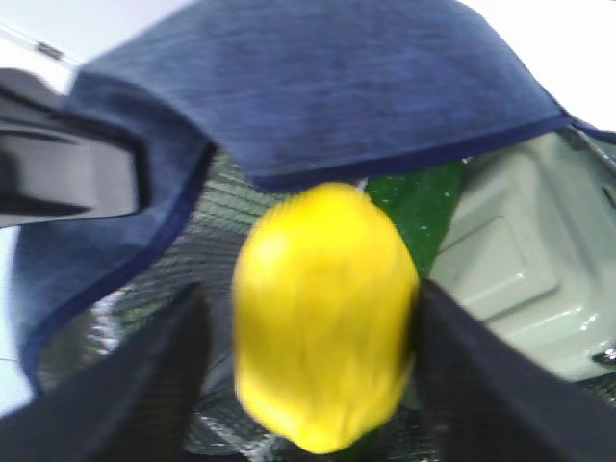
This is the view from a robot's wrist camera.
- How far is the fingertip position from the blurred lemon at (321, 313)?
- 1.9 cm from the fingertips.
